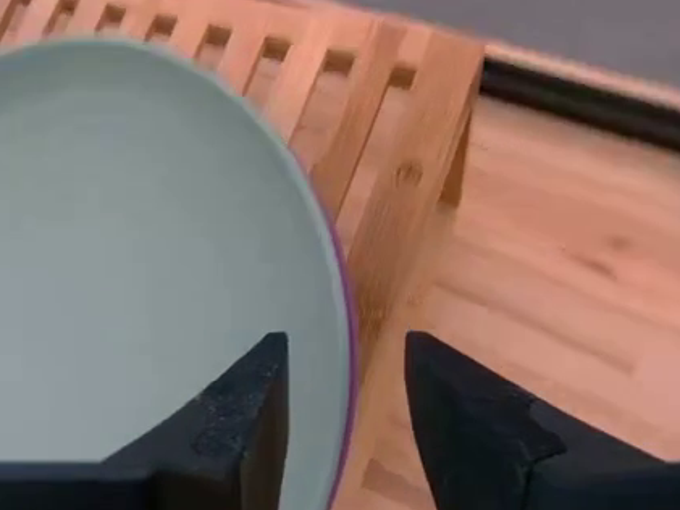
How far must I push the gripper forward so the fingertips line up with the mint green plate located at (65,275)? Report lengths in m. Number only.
0.069
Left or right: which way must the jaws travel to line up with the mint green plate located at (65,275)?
left
